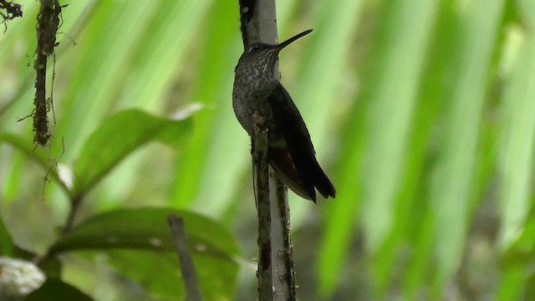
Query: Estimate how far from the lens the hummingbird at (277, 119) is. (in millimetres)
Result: roughly 643 mm
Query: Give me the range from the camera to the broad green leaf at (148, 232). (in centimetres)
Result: roughly 80 cm
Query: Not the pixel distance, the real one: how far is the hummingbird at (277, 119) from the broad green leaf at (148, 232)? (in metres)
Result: roughly 0.19 m
